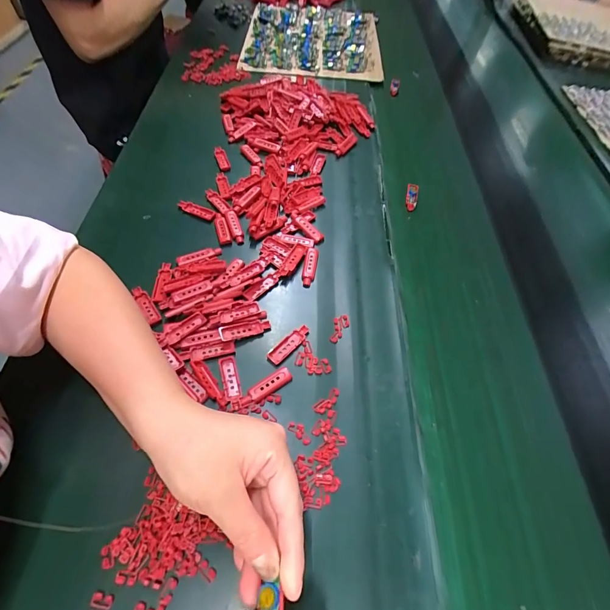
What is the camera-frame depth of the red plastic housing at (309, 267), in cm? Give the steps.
Edges: (312, 247), (306, 287)
Physical span parallel to the image plane ≈ 5.0 cm
Apparent span = √((312 − 306)² + (287 − 247)²) = 40 px
Focal length ≈ 350 px
Distance from the camera = focal length × physical span ÷ apparent span = 350 × 5.0 ÷ 40 = 43.8 cm
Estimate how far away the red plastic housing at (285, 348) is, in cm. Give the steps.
Edges: (269, 361), (307, 327)
Physical span parallel to the image plane ≈ 5.4 cm
Apparent span = √((307 − 269)² + (361 − 327)²) = 51 px
Distance from the camera = focal length × physical span ÷ apparent span = 350 × 5.4 ÷ 51 = 37.1 cm
